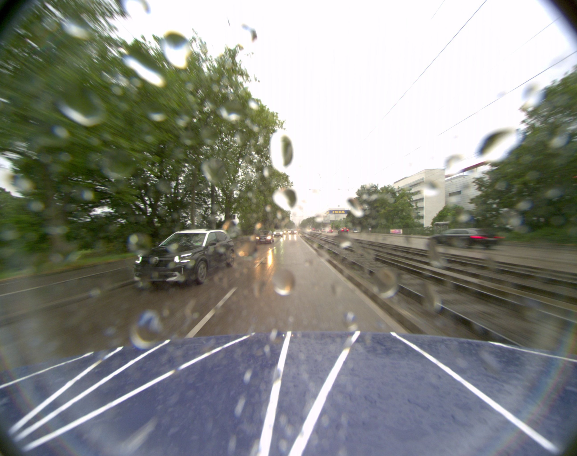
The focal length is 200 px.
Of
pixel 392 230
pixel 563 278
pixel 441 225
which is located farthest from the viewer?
pixel 441 225

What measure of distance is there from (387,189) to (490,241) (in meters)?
47.8

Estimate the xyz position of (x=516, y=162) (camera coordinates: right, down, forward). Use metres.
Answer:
(20.13, -6.02, 17.98)

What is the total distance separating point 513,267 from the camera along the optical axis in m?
8.40

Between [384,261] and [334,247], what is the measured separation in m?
8.85

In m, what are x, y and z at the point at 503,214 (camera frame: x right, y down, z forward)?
(26.76, -1.92, 25.35)

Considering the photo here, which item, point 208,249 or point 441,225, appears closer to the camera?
point 208,249

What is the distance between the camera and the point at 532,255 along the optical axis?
38.5 ft

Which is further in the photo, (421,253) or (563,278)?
(421,253)

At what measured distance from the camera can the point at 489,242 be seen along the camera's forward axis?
12441 millimetres

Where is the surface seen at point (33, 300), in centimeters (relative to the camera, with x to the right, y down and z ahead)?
(-608, 166, 481)

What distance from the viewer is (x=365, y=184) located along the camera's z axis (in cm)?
6864

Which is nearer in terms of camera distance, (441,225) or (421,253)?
(421,253)

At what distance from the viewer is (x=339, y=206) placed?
59352 millimetres

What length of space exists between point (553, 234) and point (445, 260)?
1543cm

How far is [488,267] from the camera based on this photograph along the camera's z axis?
823 cm

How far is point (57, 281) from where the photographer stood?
20.5 feet

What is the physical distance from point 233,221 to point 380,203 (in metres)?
41.9

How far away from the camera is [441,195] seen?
257ft

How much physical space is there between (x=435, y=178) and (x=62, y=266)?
3878 inches

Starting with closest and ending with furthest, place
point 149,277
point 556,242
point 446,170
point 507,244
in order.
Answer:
point 149,277
point 507,244
point 556,242
point 446,170

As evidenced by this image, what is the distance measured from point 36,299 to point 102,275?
2.31 meters

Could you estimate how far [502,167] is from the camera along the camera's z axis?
17.7m
